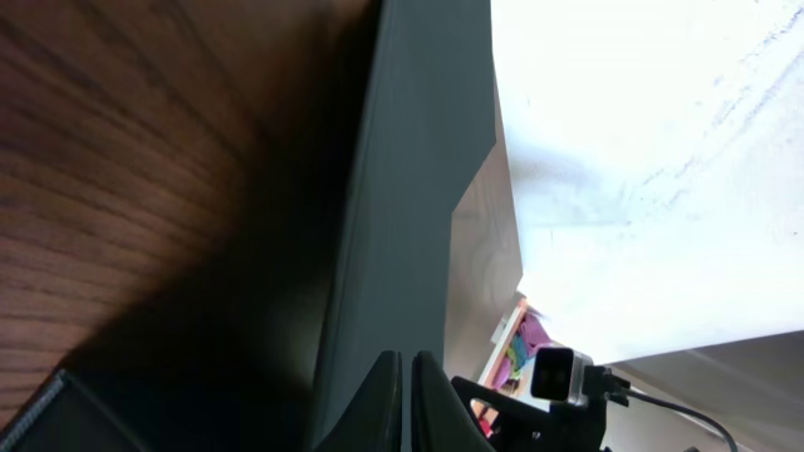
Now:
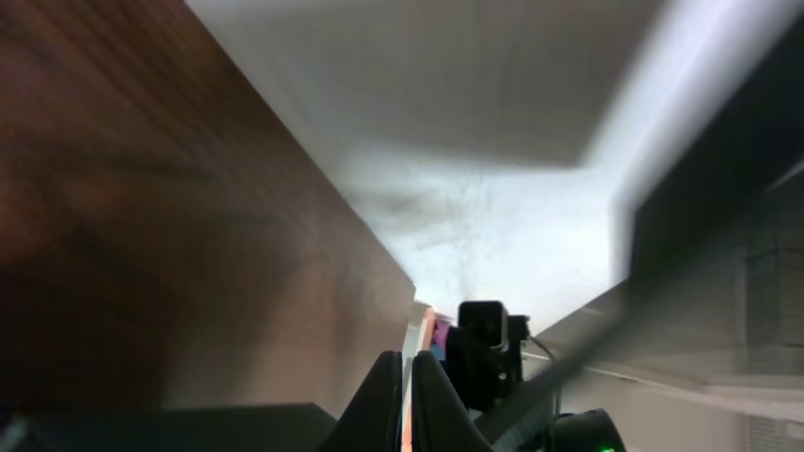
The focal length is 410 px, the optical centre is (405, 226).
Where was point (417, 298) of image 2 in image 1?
[519, 287]
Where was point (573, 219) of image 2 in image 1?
[780, 243]
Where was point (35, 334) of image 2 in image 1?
[281, 218]
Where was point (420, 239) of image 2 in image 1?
[563, 225]
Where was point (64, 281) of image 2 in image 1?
[311, 173]
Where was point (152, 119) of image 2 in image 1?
[411, 26]
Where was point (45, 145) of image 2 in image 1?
[338, 26]
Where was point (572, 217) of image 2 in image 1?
[780, 242]
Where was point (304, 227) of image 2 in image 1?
[473, 183]
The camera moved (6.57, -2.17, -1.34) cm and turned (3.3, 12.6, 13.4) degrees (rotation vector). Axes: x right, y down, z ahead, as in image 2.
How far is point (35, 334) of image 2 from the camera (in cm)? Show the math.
Same point in image 1: (281, 218)
Lens distortion: small
With the camera's turn undone = (281, 218) rotated by (-3.3, -12.6, -13.4) degrees = (179, 285)
Shift in x = 179 - 35 = 144 px
Pixels from centre = 179 - 405 = -226 px
Depth = (focal length × move right - pixels from centre × move ahead) / shift = (410 × 6.57 - (-226) × (-1.34)) / 144 = (2693.7 - 302.84) / 144 = 2390.86 / 144 = 16.6 cm
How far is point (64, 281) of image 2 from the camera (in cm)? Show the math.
Same point in image 1: (311, 173)
Lens distortion: small
With the camera's turn undone = (311, 173) rotated by (-3.3, -12.6, -13.4) degrees = (203, 229)
Shift in x = 203 - 64 = 139 px
Pixels from centre = 203 - 405 = -202 px
Depth = (focal length × move right - pixels from centre × move ahead) / shift = (410 × 6.57 - (-202) × (-1.34)) / 139 = (2693.7 - 270.68) / 139 = 2423.02 / 139 = 17.4 cm
